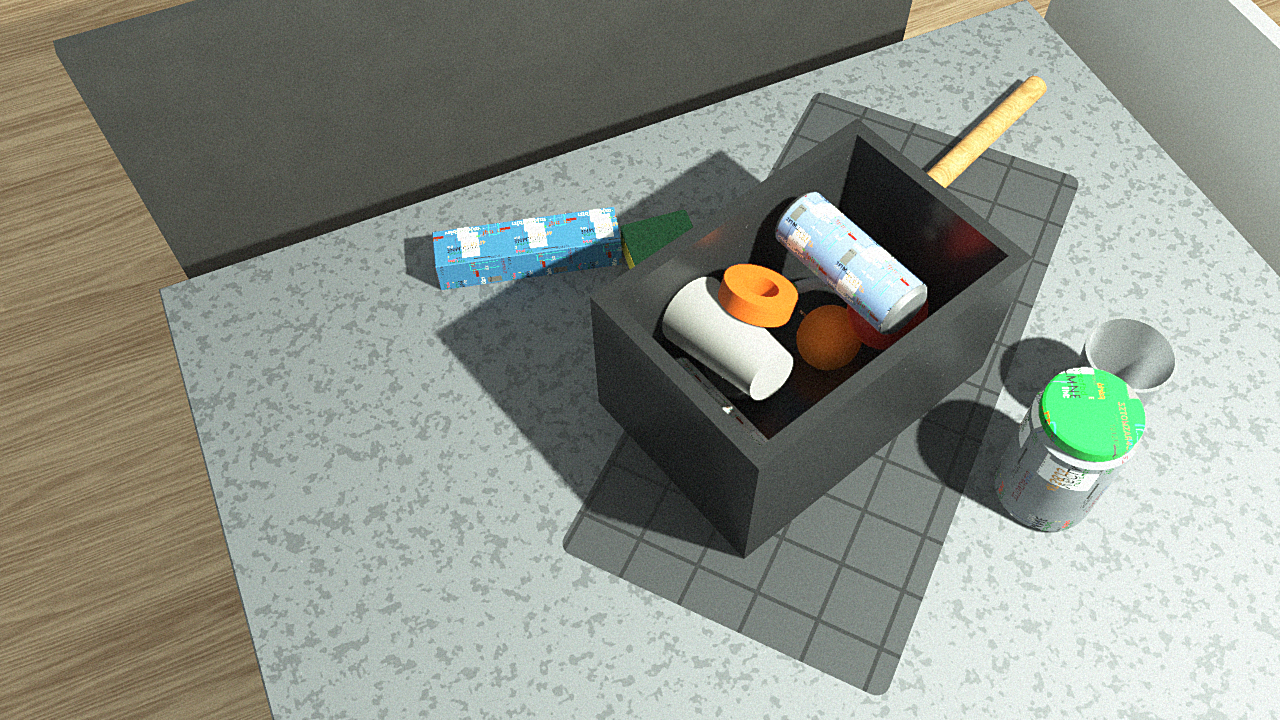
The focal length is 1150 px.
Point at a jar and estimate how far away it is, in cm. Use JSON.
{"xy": [1069, 448], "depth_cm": 87.4}
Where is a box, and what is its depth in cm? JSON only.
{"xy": [527, 248], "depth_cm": 110.5}
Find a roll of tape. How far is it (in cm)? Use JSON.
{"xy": [757, 295], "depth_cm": 95.0}
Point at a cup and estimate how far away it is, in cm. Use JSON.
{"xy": [725, 340], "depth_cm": 94.6}
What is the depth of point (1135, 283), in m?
1.122
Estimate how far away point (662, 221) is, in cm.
112.7
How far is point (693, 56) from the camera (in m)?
1.499
